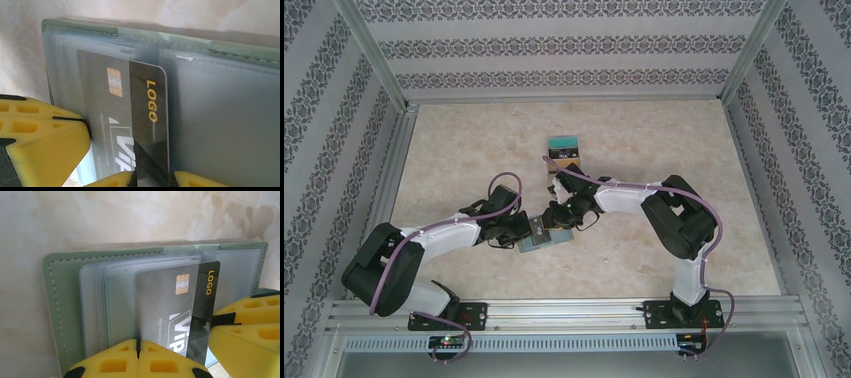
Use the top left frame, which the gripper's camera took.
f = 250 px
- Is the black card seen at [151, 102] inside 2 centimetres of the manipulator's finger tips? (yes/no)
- No.
